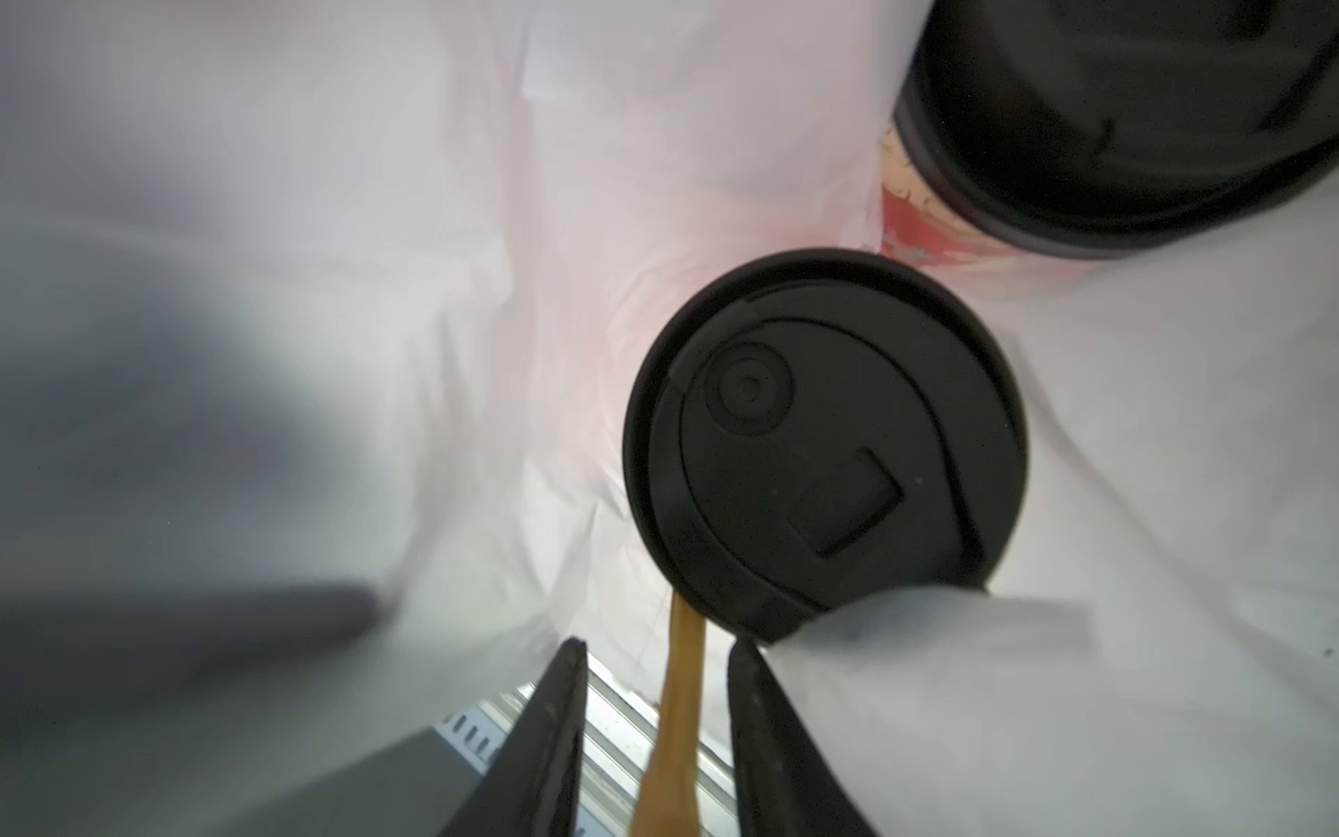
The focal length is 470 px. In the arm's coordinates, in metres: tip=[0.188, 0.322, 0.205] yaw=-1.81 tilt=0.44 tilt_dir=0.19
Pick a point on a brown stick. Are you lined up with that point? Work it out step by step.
Brown stick: pixel (677, 724)
Going straight down, the gripper lands at: (668, 631)
Offset right in the image ~ 0.005 m
Offset up in the image ~ -0.010 m
Image right, in the arm's axes = (cos(yaw), sin(yaw)) = (cos(-1.81), sin(-1.81)) = (-0.237, -0.972)
Image up, in the arm's axes = (-sin(yaw), cos(yaw)) = (0.972, -0.237)
Move = offset right * image right + offset up * image up = 0.005 * (-0.237, -0.972) + (-0.010) * (0.972, -0.237) = (-0.011, -0.002) m
Target = tip + move = (0.188, 0.322) + (-0.011, -0.002) = (0.177, 0.320) m
Length of the move = sqrt((-0.011)**2 + (-0.002)**2) = 0.011 m
Lined up (within 0.02 m)? 0.011 < 0.02, so yes
